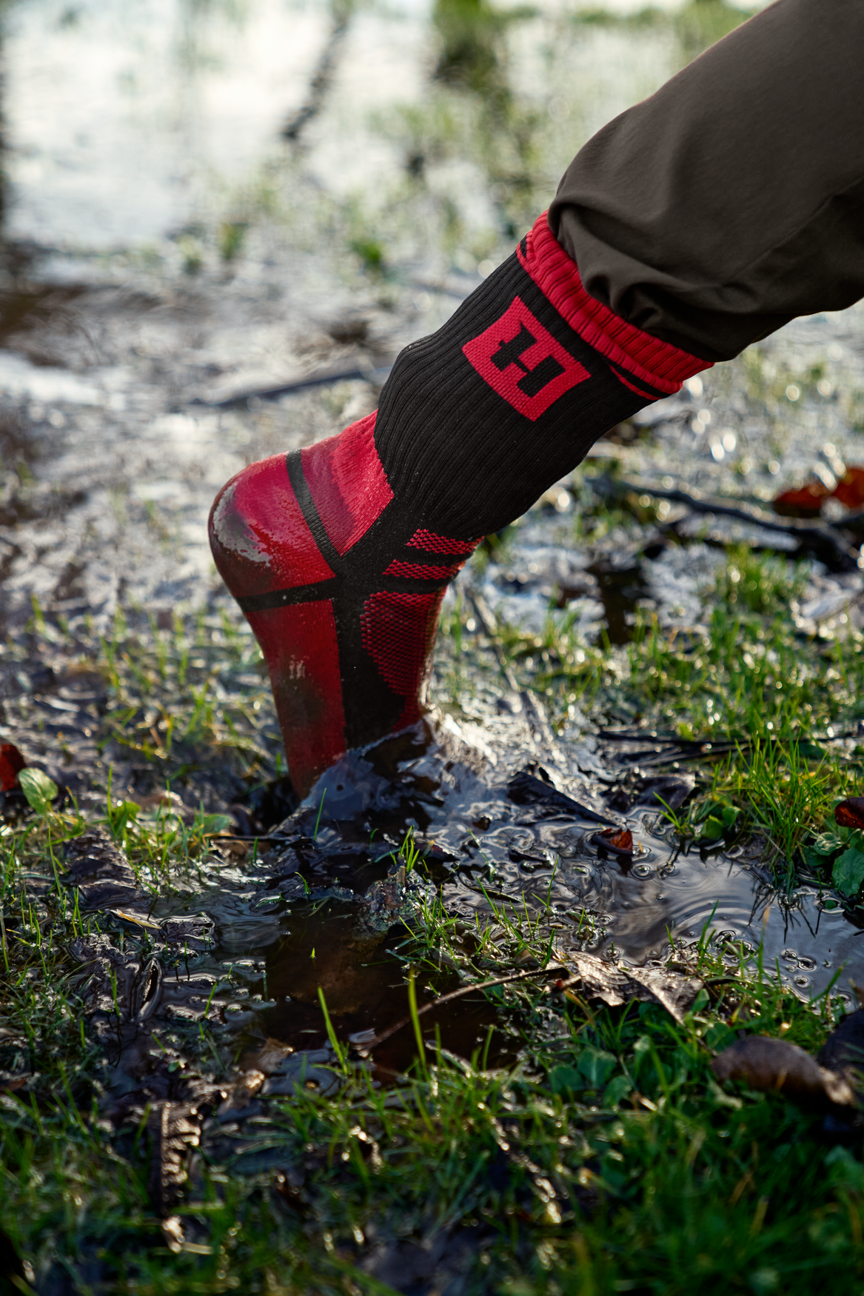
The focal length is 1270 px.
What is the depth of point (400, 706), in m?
0.758
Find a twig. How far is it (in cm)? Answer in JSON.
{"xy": [459, 997], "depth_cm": 60.3}
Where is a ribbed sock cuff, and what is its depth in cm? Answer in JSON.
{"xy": [600, 315], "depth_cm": 60.7}
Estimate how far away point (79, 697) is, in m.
0.845
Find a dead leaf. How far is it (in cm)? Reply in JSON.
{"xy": [632, 983], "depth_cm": 59.6}
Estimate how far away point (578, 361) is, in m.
0.619
